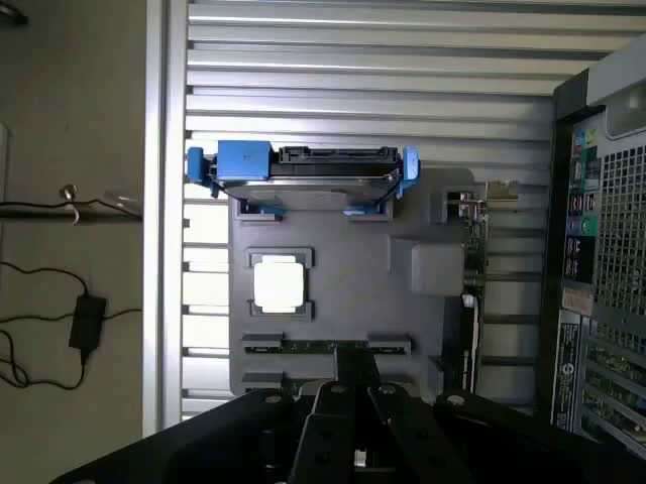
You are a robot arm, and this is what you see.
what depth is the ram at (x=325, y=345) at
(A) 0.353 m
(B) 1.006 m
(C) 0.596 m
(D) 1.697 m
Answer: A
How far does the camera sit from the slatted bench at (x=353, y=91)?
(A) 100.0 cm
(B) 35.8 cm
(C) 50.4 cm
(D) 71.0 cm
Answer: B
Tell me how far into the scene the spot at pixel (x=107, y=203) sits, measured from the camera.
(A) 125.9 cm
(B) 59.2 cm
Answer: A
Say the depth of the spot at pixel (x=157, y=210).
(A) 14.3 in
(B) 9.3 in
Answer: A
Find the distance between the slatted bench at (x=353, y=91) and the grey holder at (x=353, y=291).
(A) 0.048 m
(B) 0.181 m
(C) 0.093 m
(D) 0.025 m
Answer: B
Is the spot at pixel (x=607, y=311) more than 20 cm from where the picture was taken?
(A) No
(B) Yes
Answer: B
